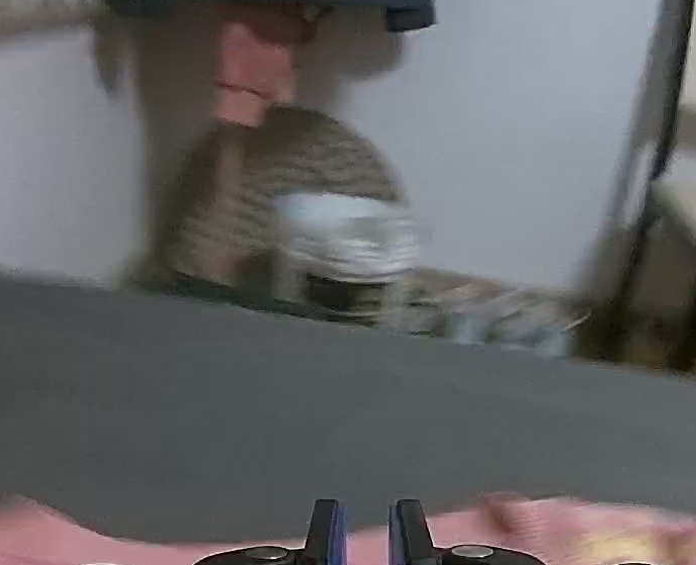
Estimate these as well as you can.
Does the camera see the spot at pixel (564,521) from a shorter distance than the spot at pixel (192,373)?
yes
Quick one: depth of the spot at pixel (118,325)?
approx. 45.5 centimetres
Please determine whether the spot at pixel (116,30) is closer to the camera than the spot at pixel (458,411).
no
